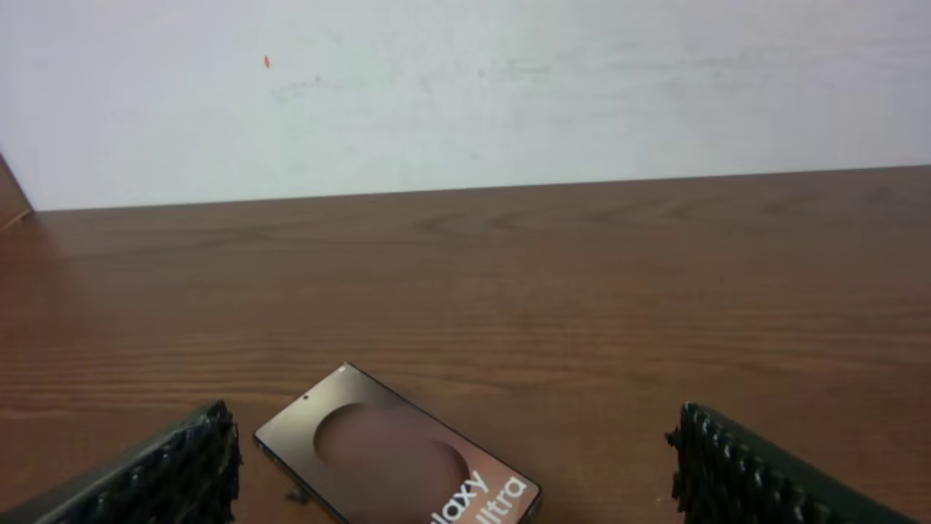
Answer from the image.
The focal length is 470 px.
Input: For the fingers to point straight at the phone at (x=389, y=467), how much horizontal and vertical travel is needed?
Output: Move 4.5 cm to the left and 15.0 cm down.
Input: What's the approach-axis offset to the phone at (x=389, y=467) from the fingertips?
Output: 11.8 cm along the approach axis.
